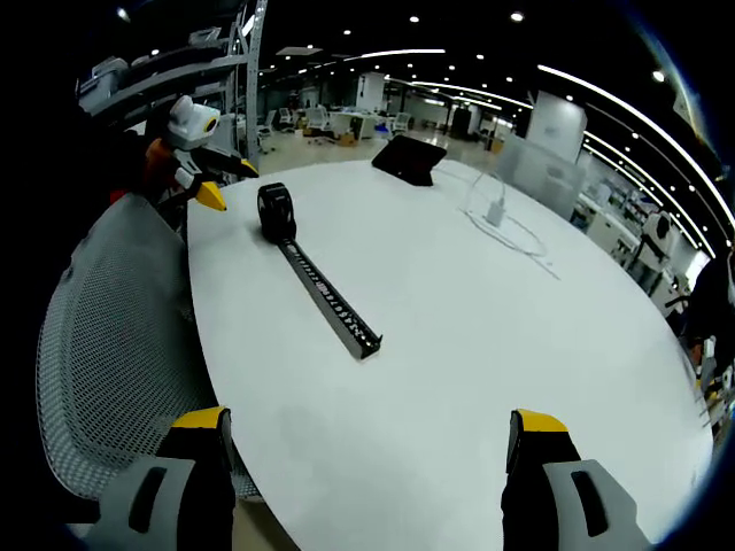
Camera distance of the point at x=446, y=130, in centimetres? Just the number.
435.6
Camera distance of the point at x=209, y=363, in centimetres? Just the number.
20.2
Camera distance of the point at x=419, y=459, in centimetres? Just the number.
16.5
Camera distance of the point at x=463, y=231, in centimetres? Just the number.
42.5
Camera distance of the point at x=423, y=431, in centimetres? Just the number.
18.4
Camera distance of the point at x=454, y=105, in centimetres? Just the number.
416.0
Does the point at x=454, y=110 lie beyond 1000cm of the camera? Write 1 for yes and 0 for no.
0
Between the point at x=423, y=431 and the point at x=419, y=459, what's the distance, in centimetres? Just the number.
2.7
